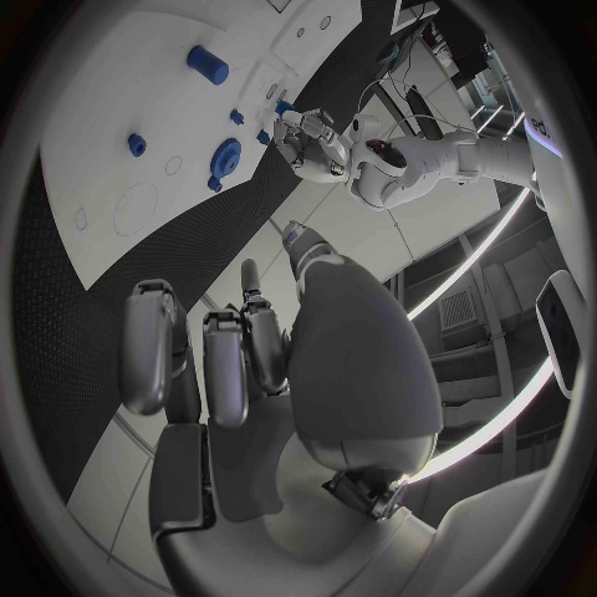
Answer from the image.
the point at (332, 213) / the point at (423, 275) distance (m):
2.00
range to the point at (203, 147) (m):
0.18
Euclidean the point at (177, 256)–the point at (440, 238) (m):
1.86
true distance the point at (384, 251) to the point at (203, 147) (m):
1.58
the point at (440, 238) depth from viewpoint (m):
1.16
depth at the point at (177, 256) (m):
0.34
nearest pick (the point at (384, 251), the point at (423, 275)):
point at (384, 251)
lens-to-point at (407, 208) distance (m):
1.20
